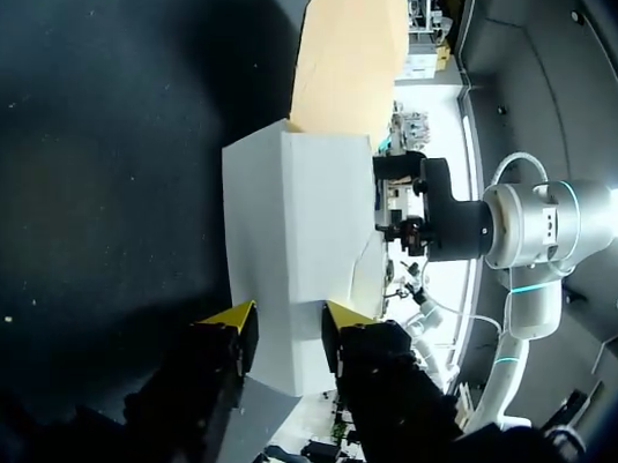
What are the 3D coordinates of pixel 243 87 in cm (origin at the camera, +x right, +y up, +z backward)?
(-4.1, 9.1, -13.0)

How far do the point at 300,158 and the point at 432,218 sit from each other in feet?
0.580

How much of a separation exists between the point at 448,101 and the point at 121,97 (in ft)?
18.934

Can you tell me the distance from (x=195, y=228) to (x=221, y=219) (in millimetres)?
18

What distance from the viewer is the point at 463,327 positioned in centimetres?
410.7

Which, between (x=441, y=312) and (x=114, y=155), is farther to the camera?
(x=441, y=312)

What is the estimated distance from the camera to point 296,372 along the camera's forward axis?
0.105m

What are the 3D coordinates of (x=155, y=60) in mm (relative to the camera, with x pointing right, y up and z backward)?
(-63, 71, -68)

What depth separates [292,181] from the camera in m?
0.104

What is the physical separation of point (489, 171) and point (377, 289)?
4.997 metres

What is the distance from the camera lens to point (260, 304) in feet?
0.377

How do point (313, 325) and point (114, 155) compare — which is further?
point (313, 325)

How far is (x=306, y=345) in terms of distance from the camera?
108mm

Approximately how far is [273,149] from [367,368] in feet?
0.311

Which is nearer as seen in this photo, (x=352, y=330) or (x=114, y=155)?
(x=114, y=155)

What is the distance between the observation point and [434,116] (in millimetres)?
4242

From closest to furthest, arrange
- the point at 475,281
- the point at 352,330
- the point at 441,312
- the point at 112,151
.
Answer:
the point at 112,151 < the point at 352,330 < the point at 441,312 < the point at 475,281

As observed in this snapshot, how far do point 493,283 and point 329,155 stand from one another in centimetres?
528.7

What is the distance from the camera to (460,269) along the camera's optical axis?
4133 millimetres

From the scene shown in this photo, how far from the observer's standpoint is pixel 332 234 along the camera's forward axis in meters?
0.115

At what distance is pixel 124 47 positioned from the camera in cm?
5.2

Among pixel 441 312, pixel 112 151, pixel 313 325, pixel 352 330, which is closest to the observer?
pixel 112 151

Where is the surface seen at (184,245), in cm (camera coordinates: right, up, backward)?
(-5.4, -0.7, -9.6)
